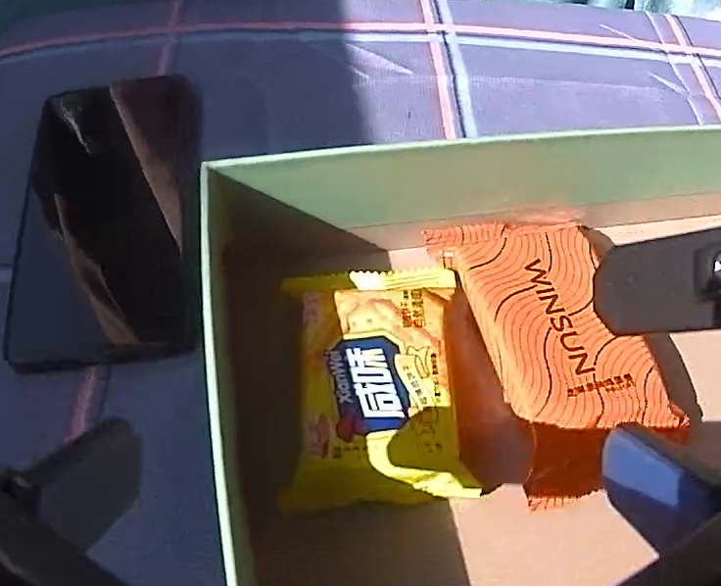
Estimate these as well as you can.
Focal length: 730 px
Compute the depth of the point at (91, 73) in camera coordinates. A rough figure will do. 37 centimeters
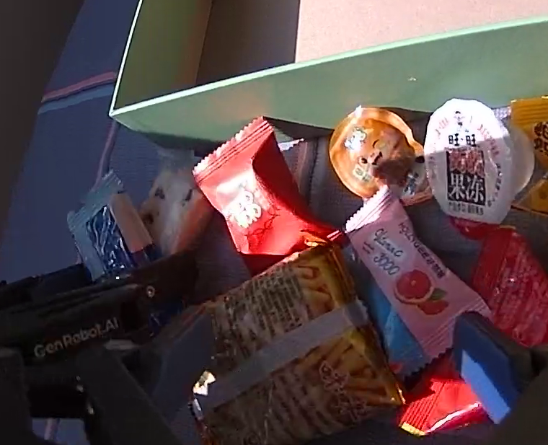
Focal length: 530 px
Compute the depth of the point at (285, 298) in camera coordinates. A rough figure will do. 21 centimeters
